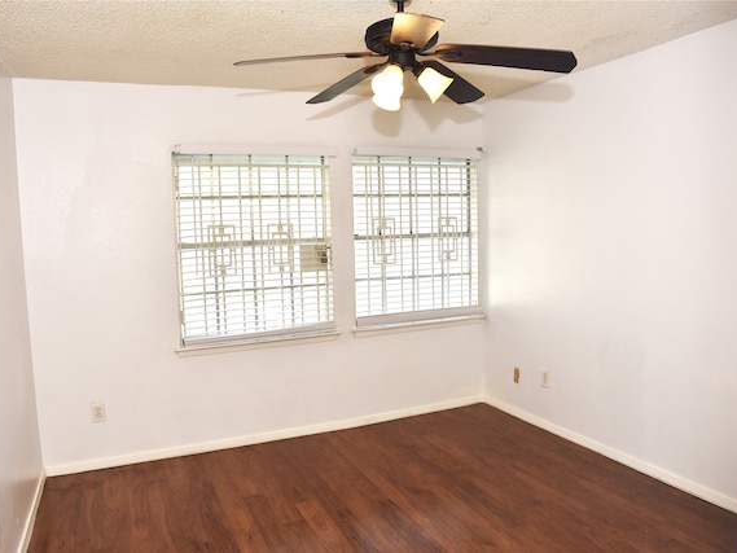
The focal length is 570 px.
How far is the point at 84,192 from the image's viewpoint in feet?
10.8

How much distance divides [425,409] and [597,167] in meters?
2.08

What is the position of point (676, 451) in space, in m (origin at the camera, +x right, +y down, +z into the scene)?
(1.63, 0.92, 3.05)

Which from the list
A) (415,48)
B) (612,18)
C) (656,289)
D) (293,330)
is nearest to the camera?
(415,48)

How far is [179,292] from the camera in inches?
139

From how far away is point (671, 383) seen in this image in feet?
10.0

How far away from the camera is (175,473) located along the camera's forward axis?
333 centimetres

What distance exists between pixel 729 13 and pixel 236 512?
3291 millimetres

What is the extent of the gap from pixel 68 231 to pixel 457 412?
2905mm

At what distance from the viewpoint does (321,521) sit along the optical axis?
2758 millimetres

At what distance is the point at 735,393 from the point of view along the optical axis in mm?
2741

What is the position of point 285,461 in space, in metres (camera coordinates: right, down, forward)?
(-0.50, 1.13, 3.46)

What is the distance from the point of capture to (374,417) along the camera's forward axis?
4103 mm

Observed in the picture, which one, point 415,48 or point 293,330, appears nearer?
point 415,48

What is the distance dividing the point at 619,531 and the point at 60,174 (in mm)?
3437

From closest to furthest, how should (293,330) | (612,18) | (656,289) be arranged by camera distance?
(612,18) < (656,289) < (293,330)

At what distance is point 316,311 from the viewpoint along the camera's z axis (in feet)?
12.8

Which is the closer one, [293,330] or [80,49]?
[80,49]

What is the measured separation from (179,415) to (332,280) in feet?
4.31

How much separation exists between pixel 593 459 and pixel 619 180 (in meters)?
1.64

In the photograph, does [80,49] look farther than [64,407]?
No

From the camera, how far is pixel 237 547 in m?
2.55

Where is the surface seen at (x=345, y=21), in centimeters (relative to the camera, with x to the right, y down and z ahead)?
(-10, -110, 246)
